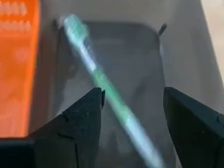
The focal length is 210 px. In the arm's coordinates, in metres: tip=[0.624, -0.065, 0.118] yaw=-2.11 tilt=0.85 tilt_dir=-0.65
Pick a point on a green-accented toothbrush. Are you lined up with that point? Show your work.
Green-accented toothbrush: at (102, 82)
Where the gripper would land if it went straight down: (109, 128)
Gap right in the image ≈ -0.010 m
Gap up in the image ≈ 0.042 m
Image right, in the arm's axes = (cos(yaw), sin(yaw)) = (cos(-2.11), sin(-2.11)) = (-0.513, -0.858)
Image up, in the arm's axes = (-sin(yaw), cos(yaw)) = (0.858, -0.513)
Move = gap right × image right + gap up × image up = -0.010 × (-0.513, -0.858) + 0.042 × (0.858, -0.513) = (0.041, -0.013) m
Goal = tip + move = (0.624, -0.065) + (0.041, -0.013) = (0.665, -0.078) m
Length of the move = √(0.041² + (-0.013)²) = 0.043 m
Lined up (within 0.02 m)? 0.043 ≥ 0.02, so no
